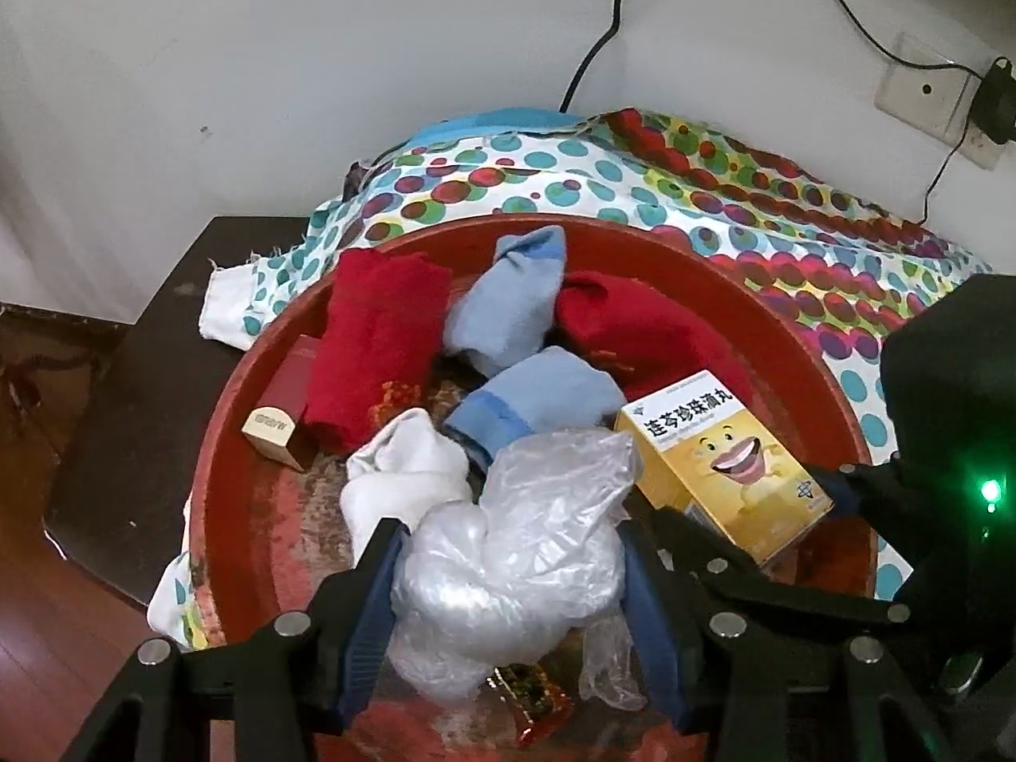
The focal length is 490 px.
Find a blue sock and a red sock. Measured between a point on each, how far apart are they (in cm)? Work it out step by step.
Blue sock: pixel (502, 320), depth ≈ 22.6 cm
Red sock: pixel (387, 313), depth ≈ 20.7 cm
Offset across the image ≈ 5.0 cm
Depth offset = 22.6 − 20.7 = 1.9 cm
Distance = √(offset across the image² + depth offset²) = √(5.0² + 1.9²) = 5.3 cm
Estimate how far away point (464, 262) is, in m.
0.291
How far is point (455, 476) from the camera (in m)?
0.193
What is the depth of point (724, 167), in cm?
37.8
